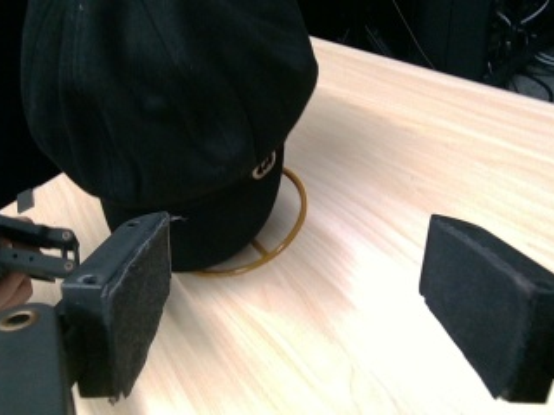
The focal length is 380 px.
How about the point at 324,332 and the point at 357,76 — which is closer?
the point at 324,332

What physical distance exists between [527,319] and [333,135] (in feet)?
1.318

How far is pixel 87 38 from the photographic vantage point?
0.206m

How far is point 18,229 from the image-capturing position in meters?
0.242

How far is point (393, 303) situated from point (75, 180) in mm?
253

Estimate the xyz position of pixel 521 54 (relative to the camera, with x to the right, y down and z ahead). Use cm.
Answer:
(91.4, -57.3, 144.1)

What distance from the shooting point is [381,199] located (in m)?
0.370

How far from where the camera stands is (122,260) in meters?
0.072

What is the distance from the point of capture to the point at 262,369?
284 mm

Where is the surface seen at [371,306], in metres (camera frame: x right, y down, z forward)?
(0.074, 0.078, 0.300)

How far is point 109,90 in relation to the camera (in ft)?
0.702

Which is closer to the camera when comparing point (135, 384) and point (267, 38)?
point (267, 38)

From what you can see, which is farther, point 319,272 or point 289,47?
point 319,272

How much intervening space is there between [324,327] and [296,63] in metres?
0.196

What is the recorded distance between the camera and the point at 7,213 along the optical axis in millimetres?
504

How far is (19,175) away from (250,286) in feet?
3.393

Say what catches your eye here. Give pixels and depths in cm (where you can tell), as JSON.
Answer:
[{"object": "thin tan ring", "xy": [296, 203]}, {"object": "cap", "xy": [220, 206], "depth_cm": 27.5}]

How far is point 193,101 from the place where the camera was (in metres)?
0.220
